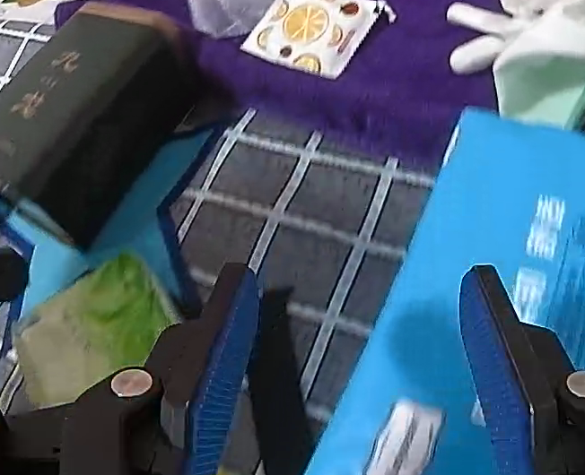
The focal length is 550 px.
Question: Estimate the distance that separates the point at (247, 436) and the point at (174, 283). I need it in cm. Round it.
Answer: 8

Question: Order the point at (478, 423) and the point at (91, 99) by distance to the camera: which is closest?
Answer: point at (478, 423)

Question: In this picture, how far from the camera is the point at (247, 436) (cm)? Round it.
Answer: 21

